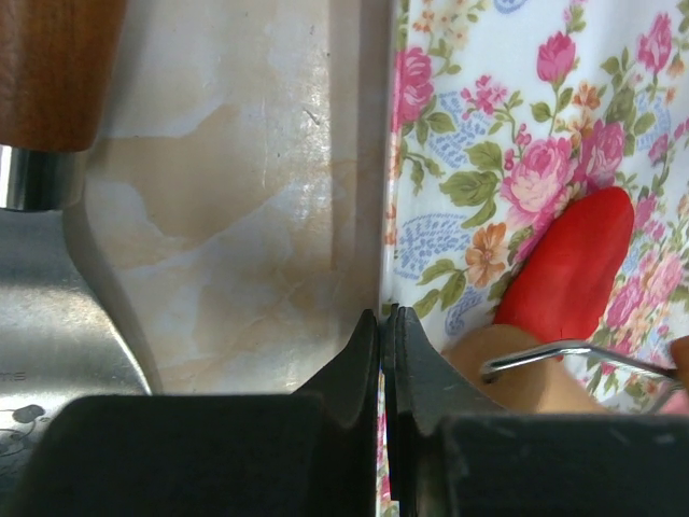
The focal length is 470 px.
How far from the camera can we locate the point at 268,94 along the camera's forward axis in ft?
0.356

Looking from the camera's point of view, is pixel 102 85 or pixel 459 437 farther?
pixel 102 85

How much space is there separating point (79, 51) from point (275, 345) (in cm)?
8.9

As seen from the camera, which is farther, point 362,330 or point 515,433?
point 362,330

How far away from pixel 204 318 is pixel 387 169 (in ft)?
0.206

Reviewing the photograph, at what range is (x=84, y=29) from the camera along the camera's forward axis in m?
0.074

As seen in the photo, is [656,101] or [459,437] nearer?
[459,437]

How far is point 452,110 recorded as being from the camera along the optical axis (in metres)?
0.126

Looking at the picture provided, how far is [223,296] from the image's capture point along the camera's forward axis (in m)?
0.126

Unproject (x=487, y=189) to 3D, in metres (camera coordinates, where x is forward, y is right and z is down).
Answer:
(0.144, 0.045, -0.022)

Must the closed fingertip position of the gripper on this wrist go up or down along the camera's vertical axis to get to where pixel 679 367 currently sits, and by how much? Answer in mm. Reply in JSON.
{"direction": "down", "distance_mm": 18}

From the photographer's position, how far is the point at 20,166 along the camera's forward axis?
7.9 centimetres

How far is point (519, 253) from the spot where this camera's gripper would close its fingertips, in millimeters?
56

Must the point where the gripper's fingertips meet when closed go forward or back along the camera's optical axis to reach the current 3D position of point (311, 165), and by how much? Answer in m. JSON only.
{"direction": "back", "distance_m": 0.028}

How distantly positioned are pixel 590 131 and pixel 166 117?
5.25 inches

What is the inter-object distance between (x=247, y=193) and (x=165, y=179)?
0.019 metres

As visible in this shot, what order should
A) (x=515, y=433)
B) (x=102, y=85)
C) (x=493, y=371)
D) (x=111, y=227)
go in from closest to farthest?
1. (x=515, y=433)
2. (x=102, y=85)
3. (x=111, y=227)
4. (x=493, y=371)

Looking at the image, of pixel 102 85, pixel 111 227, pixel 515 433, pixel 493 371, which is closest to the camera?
pixel 515 433

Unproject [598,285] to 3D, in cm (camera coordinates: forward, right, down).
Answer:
(17.8, 10.3, 1.1)

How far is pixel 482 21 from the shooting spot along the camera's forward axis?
0.388ft

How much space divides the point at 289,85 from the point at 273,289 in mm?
54

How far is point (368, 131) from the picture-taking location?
122 mm

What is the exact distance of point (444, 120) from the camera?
0.127 meters

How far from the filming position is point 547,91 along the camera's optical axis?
0.137 meters

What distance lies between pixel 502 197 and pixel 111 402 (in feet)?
0.445

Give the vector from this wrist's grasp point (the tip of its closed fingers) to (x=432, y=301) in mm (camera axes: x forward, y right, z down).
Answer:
(8, 15, -5)

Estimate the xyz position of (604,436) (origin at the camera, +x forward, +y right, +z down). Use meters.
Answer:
(0.031, 0.018, 0.012)
